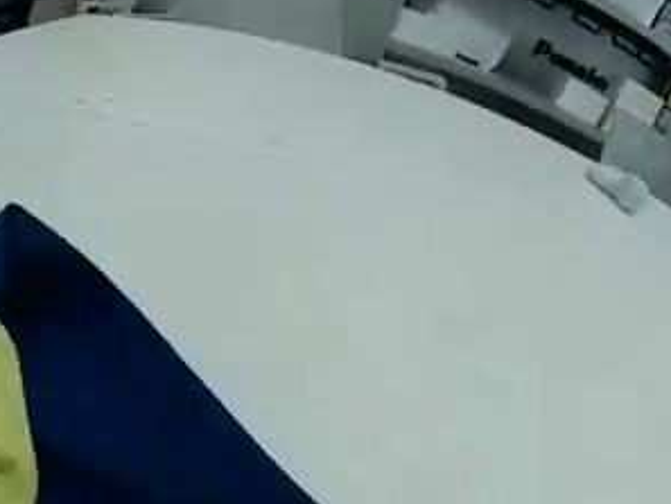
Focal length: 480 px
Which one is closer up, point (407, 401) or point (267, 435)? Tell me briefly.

Going with point (267, 435).

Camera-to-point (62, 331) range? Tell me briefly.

Roughly 18.1 cm.

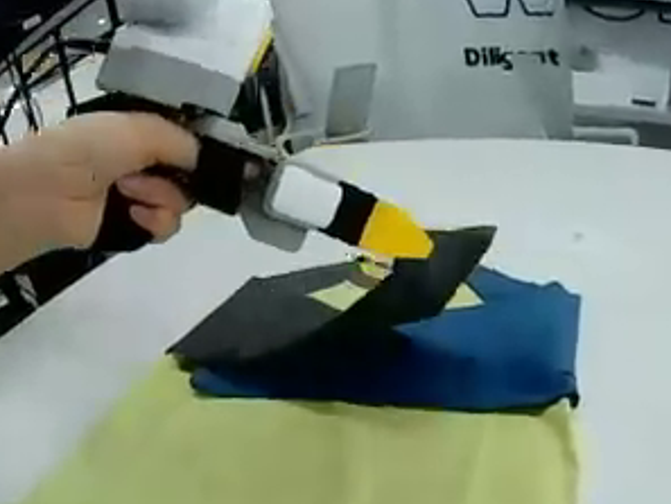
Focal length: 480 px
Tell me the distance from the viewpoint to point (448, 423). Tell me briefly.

Depth: 27.5 cm.

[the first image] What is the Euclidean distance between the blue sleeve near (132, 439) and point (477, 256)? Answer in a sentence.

It comes to 30.8 cm.

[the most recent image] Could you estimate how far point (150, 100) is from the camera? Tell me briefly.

18.6 cm.

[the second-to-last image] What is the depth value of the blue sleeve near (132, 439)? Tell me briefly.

Estimated at 15.0 cm.

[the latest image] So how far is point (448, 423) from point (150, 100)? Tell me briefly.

approx 24.4 cm

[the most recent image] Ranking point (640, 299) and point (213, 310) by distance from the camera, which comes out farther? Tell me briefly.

Point (213, 310), I'd say.

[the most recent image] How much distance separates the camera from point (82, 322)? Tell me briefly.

54.2 cm, roughly.

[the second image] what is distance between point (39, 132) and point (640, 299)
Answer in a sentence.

The distance is about 45.2 cm.

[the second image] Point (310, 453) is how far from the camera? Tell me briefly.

Somewhere near 27.4 cm.

